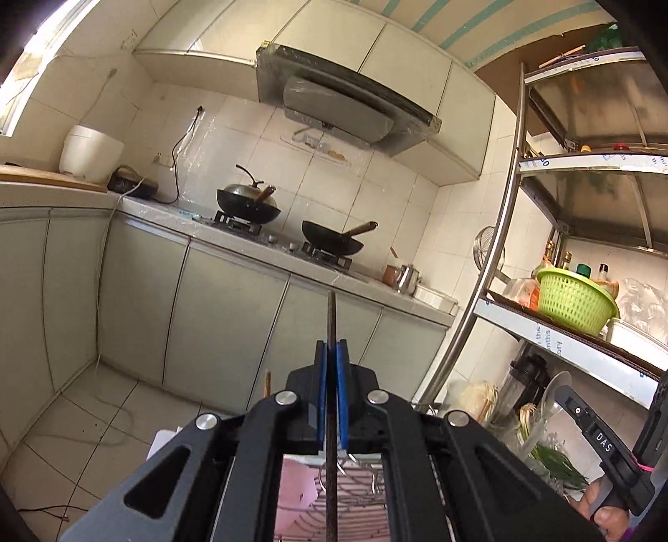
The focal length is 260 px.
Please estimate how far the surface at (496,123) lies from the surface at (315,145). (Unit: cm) I'd say 114.4 cm.
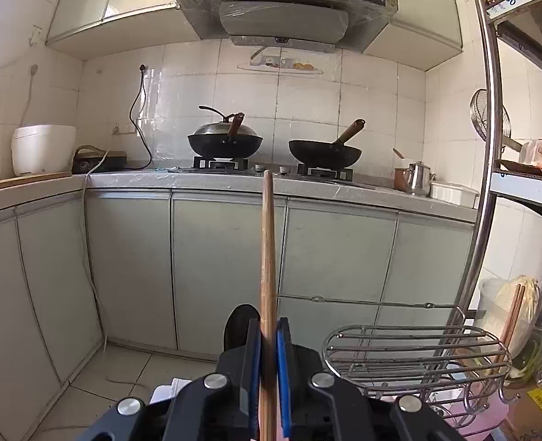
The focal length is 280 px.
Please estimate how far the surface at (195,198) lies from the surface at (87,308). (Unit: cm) I'd say 66.3 cm.
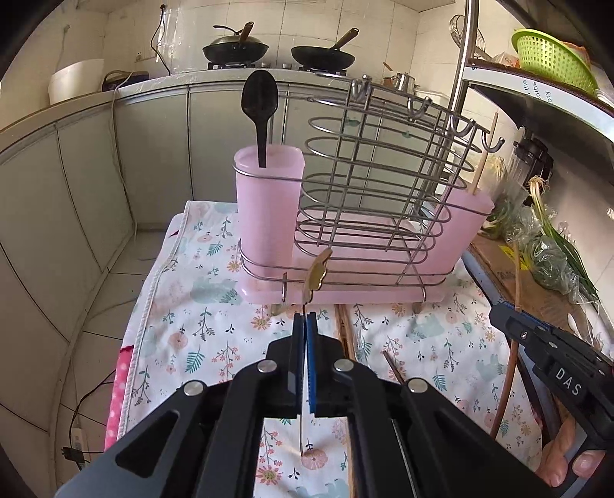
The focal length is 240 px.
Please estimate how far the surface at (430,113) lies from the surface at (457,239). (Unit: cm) I'd say 94.6 cm.
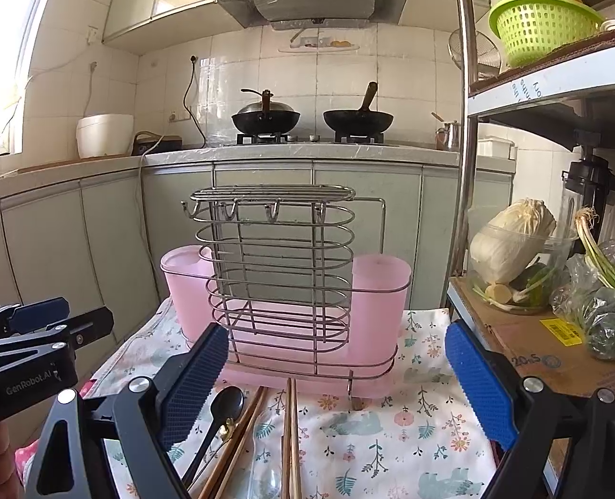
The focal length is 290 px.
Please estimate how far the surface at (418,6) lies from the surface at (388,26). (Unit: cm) I'd say 28.4 cm.
